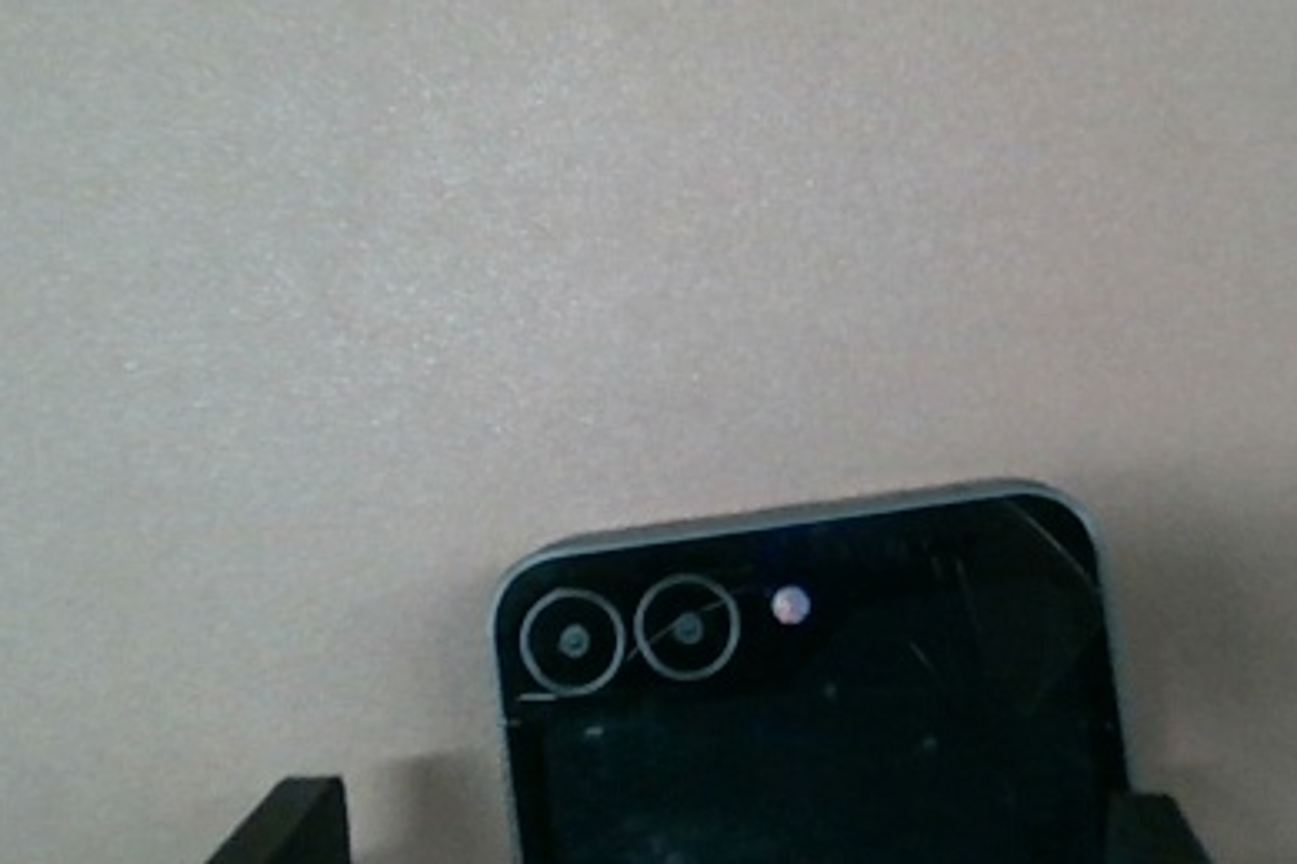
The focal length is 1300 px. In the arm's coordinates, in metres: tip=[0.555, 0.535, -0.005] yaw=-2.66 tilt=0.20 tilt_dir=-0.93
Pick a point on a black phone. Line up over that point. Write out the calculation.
Black phone: pixel (811, 742)
Going straight down, the gripper lands at: (740, 818)
Offset right in the image ~ 0.010 m
Offset up in the image ~ 0.012 m
Image right, in the arm's axes = (cos(yaw), sin(yaw)) = (cos(-2.66), sin(-2.66)) = (-0.886, -0.463)
Image up, in the arm's axes = (-sin(yaw), cos(yaw)) = (0.463, -0.886)
Move = offset right * image right + offset up * image up = 0.010 * (-0.886, -0.463) + 0.012 * (0.463, -0.886) = (-0.003, -0.015) m
Goal = tip + move = (0.555, 0.535) + (-0.003, -0.015) = (0.552, 0.520) m
Length of the move = sqrt((-0.003)**2 + (-0.015)**2) = 0.015 m
Lined up already (within 0.02 m)? 0.015 < 0.02, so yes
